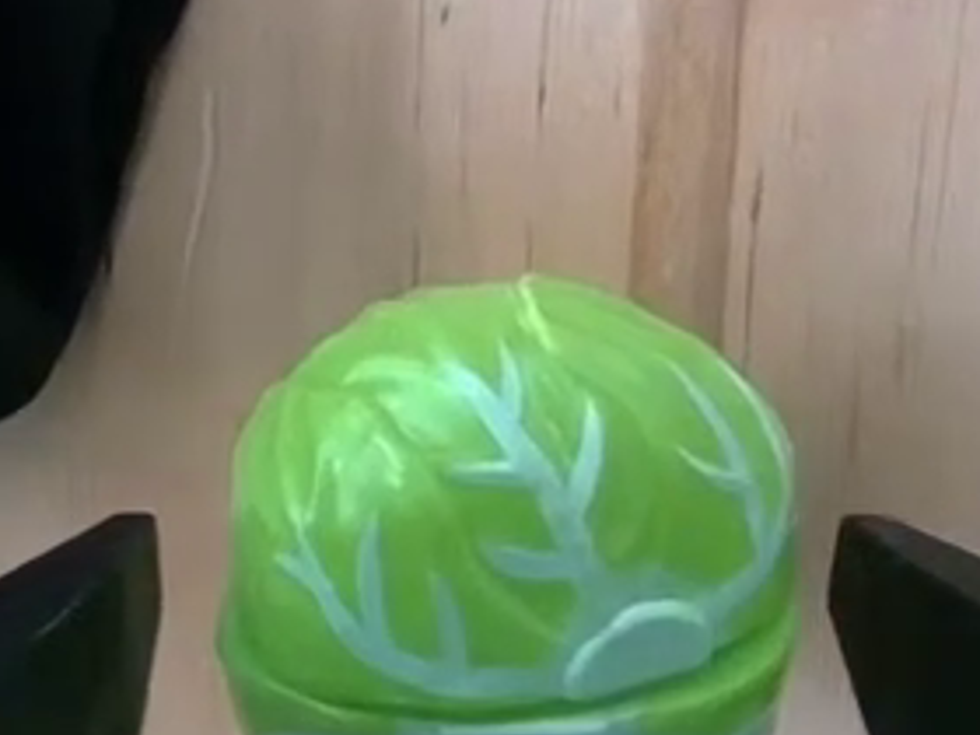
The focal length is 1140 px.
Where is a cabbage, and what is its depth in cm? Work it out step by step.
Pixel: (512, 572)
Endpoints: (228, 566), (791, 593)
Span in the image = √((791 − 228)² + (593 − 566)²) = 564 px
Actual span ≈ 4.1 cm
Depth = focal length × actual span ÷ span in the image = 1140 × 4.1 ÷ 564 = 8.3 cm
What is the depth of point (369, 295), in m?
0.114
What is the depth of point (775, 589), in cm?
8.3
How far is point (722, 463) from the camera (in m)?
0.080
